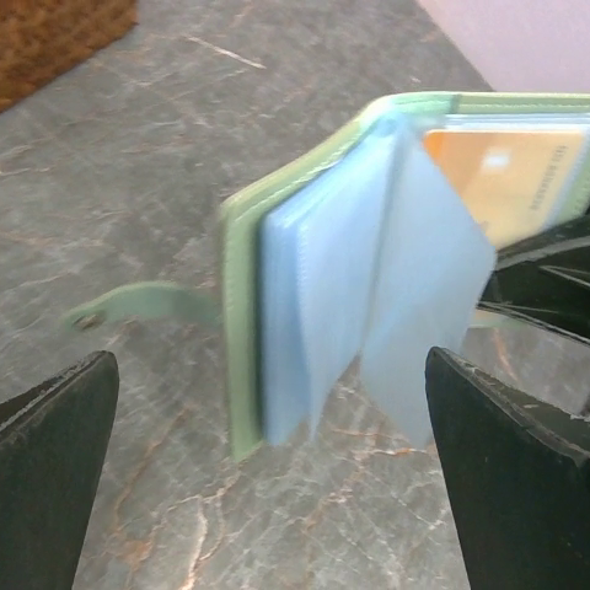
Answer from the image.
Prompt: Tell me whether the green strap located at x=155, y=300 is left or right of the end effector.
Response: Going by the photo, left.

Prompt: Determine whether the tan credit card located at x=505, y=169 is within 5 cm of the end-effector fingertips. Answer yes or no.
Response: No.

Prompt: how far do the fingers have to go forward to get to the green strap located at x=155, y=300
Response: Close to 9.5 cm.

